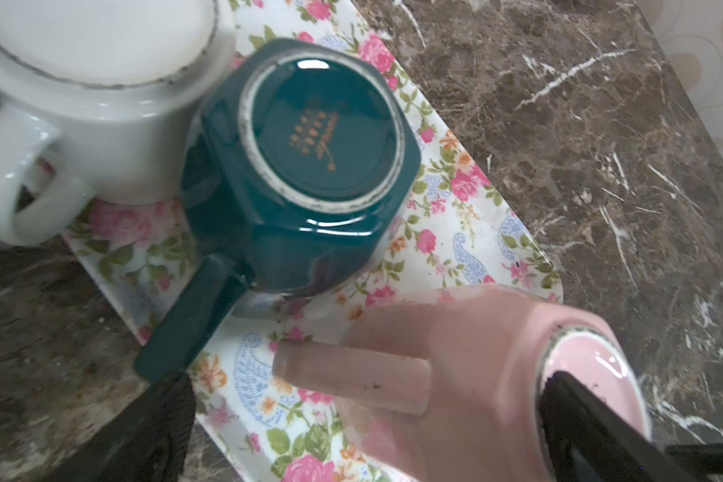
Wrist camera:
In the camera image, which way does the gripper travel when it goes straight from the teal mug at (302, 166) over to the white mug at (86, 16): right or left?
left
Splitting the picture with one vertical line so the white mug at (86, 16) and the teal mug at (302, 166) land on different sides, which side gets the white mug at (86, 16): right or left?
left
